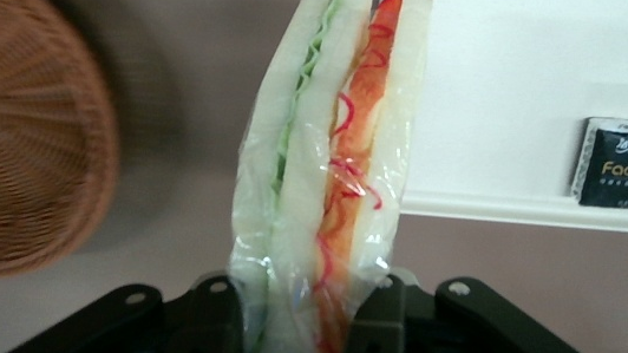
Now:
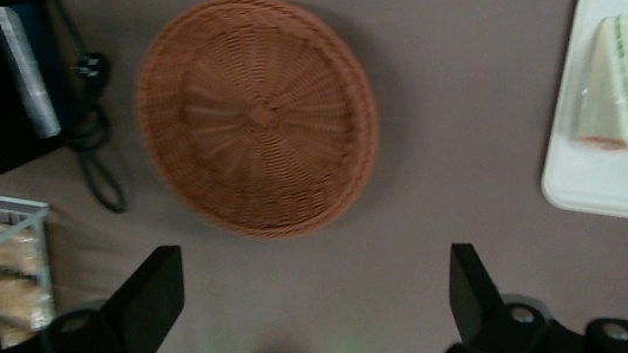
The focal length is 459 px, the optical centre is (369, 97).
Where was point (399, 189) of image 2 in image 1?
[184, 196]
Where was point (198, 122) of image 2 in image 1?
out of view
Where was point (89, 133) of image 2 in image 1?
out of view
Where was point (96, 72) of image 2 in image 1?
out of view
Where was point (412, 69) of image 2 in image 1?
[176, 31]
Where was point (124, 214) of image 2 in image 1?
out of view
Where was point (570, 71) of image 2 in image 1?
hidden
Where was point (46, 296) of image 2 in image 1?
out of view
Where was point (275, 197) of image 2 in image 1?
[8, 217]
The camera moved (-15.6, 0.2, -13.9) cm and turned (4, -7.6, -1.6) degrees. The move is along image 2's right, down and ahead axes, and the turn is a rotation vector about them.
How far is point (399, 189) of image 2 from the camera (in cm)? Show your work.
Same point in image 1: (184, 196)
Lens distortion: small
Corrected for the turn = (184, 196) rotated by (-4, 7.6, 1.6) degrees = (246, 221)
Disparity in x = 246 - 399 = -153 px
Pixels from centre = 246 - 369 = -123 px
Depth = (focal length * move right - pixels from centre * move ahead) / disparity = (459 * (-15.6) - (-123) * (-13.9)) / (-153) = (-7160.4 - 1709.7) / (-153) = -8870.1 / (-153) = 58.0 cm
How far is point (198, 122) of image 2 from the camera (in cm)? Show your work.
Same point in image 1: out of view, so can't triangulate
Estimated depth: about 58.1 cm
